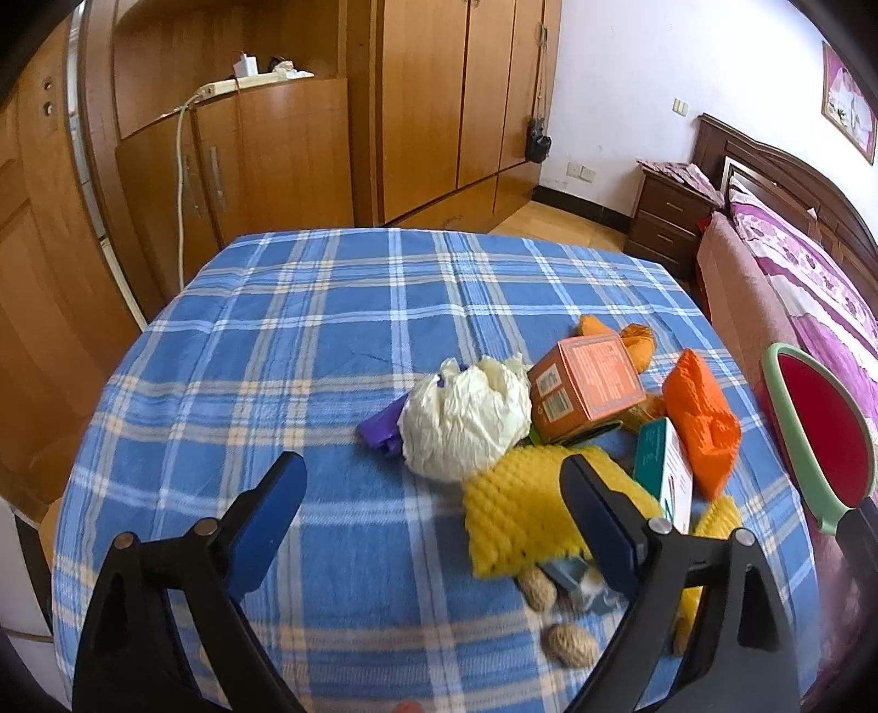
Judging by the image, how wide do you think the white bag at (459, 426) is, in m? Approx. 0.060 metres
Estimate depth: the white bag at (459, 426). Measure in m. Approx. 0.140 metres
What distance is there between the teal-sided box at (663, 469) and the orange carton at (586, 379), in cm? Approx. 6.1 centimetres
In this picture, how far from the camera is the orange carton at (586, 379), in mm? Approx. 155 millimetres
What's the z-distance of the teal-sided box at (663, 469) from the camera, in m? Approx. 0.130 metres
